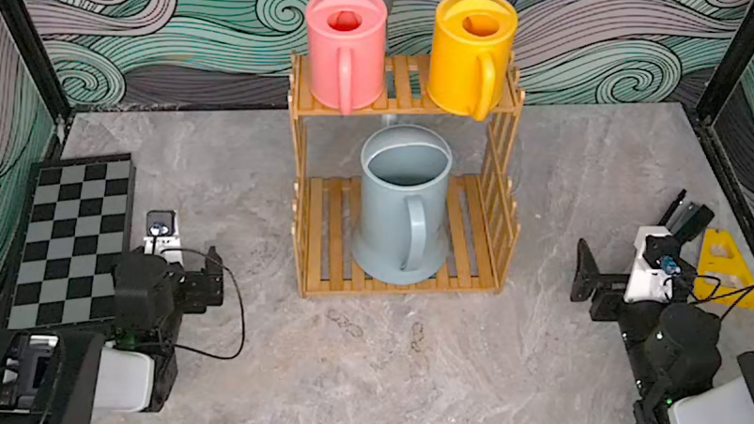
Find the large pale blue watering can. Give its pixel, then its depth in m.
(406, 177), 0.846 m
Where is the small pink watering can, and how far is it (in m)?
(346, 28), 0.766 m
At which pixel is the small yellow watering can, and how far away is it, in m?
(471, 33), 0.759 m
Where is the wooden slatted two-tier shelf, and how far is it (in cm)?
(484, 219), 105.5 cm
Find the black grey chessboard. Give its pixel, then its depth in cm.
(81, 205), 105.4 cm
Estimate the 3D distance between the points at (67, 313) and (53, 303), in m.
0.029
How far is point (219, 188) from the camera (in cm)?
112.5
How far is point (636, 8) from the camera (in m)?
1.120
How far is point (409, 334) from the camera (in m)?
0.955
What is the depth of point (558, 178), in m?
1.141
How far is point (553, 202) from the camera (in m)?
1.103
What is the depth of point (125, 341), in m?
0.744
